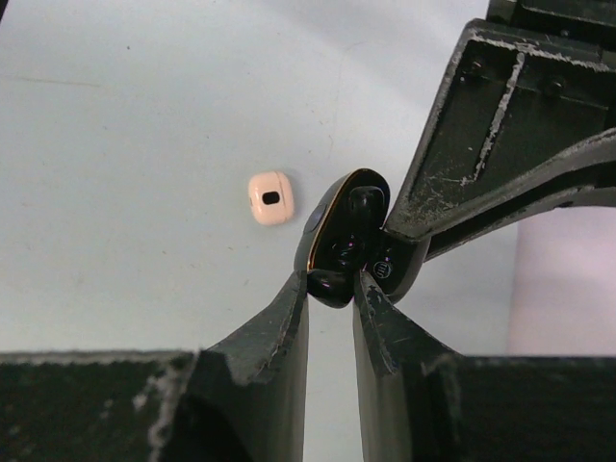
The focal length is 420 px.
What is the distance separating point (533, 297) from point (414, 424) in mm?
695

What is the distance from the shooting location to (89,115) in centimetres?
35.8

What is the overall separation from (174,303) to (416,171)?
0.298 m

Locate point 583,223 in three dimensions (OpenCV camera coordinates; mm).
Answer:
(413, -11, 591)

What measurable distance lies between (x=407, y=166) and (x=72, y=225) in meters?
0.391

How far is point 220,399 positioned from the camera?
0.109 feet

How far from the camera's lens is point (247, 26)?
1.433 ft

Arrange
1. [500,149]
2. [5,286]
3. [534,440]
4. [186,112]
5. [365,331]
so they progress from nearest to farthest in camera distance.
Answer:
1. [534,440]
2. [365,331]
3. [500,149]
4. [5,286]
5. [186,112]

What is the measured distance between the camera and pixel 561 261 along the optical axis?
60.6 centimetres

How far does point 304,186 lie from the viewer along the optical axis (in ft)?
1.521

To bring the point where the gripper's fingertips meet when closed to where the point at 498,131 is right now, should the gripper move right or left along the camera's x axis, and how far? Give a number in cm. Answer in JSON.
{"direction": "right", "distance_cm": 6.1}

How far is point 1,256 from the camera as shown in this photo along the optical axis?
32.3cm

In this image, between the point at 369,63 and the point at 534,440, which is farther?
the point at 369,63

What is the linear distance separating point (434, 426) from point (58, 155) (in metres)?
0.385

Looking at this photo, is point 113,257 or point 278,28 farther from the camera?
point 278,28

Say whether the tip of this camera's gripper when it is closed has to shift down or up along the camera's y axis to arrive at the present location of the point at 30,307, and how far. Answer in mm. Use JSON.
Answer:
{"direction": "down", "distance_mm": 41}

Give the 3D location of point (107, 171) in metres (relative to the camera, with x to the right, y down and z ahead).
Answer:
(-0.170, -0.050, 0.362)

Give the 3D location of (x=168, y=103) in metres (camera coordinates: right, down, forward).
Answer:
(-0.128, -0.118, 0.392)

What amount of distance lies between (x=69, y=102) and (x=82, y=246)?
11.9 cm

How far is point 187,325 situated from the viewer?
15.33 inches

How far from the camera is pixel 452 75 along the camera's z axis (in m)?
0.153

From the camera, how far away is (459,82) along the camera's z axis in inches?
6.15

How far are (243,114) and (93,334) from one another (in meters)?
0.247

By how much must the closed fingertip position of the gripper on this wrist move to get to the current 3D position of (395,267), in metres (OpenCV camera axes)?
(0.024, -0.004, 0.004)

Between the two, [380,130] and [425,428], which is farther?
[380,130]

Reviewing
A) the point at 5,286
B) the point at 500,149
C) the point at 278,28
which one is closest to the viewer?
the point at 500,149

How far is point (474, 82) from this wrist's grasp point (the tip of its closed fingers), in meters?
0.093
